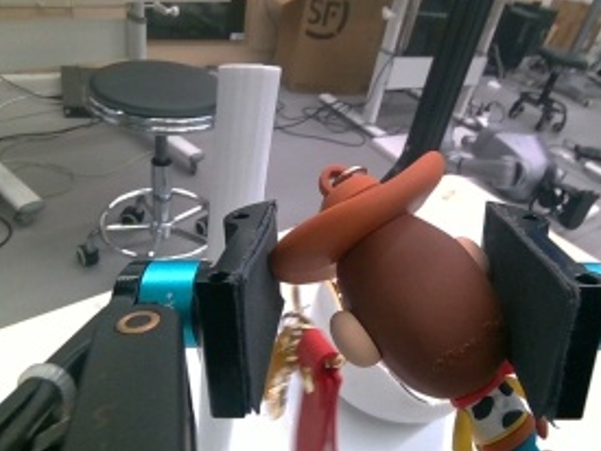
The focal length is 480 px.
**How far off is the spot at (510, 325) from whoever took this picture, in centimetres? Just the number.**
9.1

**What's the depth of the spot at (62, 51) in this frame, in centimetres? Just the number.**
164.6

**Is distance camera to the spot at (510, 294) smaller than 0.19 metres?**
Yes.

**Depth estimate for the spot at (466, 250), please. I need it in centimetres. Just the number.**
10.1

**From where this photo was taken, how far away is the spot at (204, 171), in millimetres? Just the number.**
1791

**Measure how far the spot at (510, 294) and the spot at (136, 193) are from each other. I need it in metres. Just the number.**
1.407

